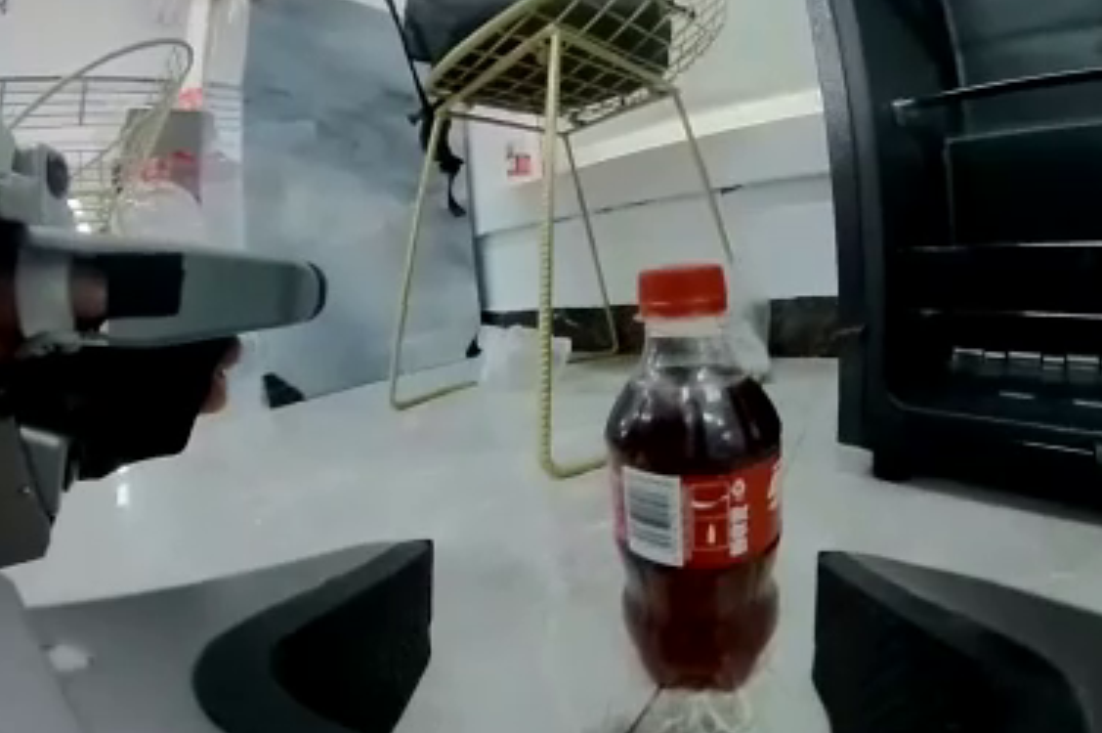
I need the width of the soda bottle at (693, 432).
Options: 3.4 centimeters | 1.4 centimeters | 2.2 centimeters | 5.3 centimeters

5.3 centimeters

